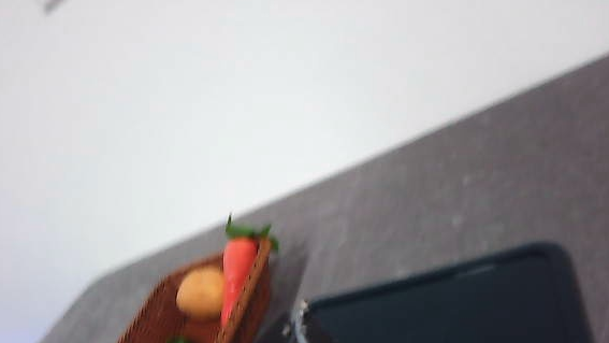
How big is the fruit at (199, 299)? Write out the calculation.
Real size ≈ 6.2 cm
Endpoints: (199, 268), (199, 318)
Size in pixels = 318 - 268 = 50 px
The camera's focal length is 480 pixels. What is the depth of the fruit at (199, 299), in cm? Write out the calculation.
Distance = focal length × real size / size in pixels = 480 × 6.2 / 50 = 59.5 cm
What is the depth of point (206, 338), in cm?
58.6
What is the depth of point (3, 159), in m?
0.949
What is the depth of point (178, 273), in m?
0.659
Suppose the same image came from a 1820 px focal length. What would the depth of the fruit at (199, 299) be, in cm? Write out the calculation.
Distance = focal length × real size / size in pixels = 1820 × 6.2 / 50 = 225.7 cm
